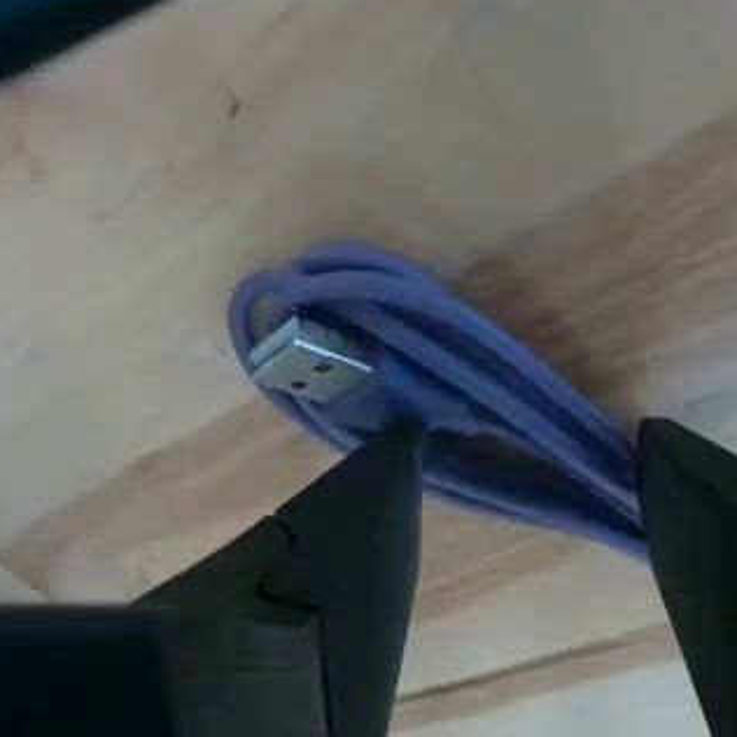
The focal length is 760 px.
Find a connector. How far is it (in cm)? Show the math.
Location: (311, 362)
Opposite edges: (260, 342), (359, 382)
Span in the image = √((359 − 260)² + (382 − 342)²) = 107 px
Real span ≈ 1.5 cm
Depth = focal length × real span / span in the image = 760 × 1.5 / 107 = 10.7 cm
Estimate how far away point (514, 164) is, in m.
0.094
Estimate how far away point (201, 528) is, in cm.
13.6
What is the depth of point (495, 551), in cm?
13.6
